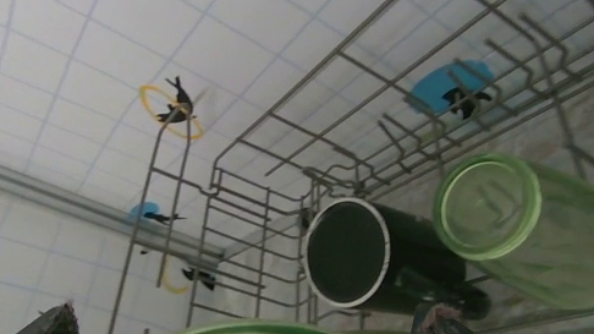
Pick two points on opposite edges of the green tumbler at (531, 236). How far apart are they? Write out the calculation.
Actual size ≈ 7.0 cm
Endpoints: (512, 285), (557, 171)
Size in the image = √((557 - 512)² + (285 - 171)²) = 123 px
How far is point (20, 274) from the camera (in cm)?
75.4
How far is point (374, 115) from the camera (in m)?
0.529
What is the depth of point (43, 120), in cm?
65.2
